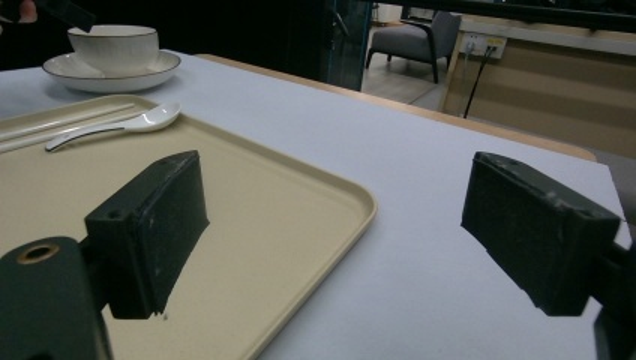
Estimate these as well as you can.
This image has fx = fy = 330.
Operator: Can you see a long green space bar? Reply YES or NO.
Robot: NO
Operator: If you measured straight from the spot at pixel (365, 134) to the bowl at pixel (113, 47) with a ruler, what would you get? Report lengths in cm. Answer in a sentence.
Robot: The straight-line distance between the spot at pixel (365, 134) and the bowl at pixel (113, 47) is 36.0 cm.
Operator: Give the pixel coordinates of the tray.
Robot: (225, 195)
Operator: what depth is the spot at pixel (534, 18) at
Report lengths in cm. Answer in a sentence.
Robot: The camera is separated from the spot at pixel (534, 18) by 112.6 cm.
Operator: Find the distance between the spot at pixel (120, 333) and the camera. Report lengths in cm. Answer in a sentence.
Robot: The z-distance from the camera to the spot at pixel (120, 333) is 16.5 cm.
